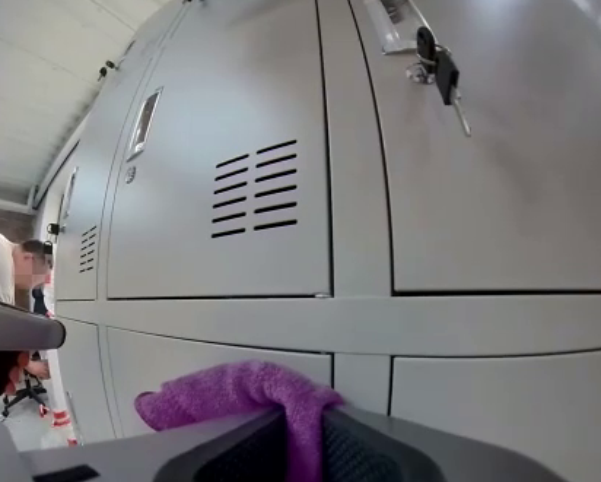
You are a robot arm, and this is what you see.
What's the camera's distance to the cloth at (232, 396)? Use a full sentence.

From the viewpoint of this photo, the cloth at (232, 396) is 9.3 centimeters away.

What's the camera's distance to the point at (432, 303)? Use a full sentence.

From the viewpoint of this photo, the point at (432, 303) is 9.0 centimeters away.

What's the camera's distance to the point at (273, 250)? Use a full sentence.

From the viewpoint of this photo, the point at (273, 250) is 12.8 centimeters away.

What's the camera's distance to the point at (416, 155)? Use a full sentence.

From the viewpoint of this photo, the point at (416, 155) is 11.0 centimeters away.

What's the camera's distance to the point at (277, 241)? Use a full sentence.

From the viewpoint of this photo, the point at (277, 241) is 12.8 centimeters away.

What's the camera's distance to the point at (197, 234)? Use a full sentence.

From the viewpoint of this photo, the point at (197, 234) is 15.6 centimeters away.

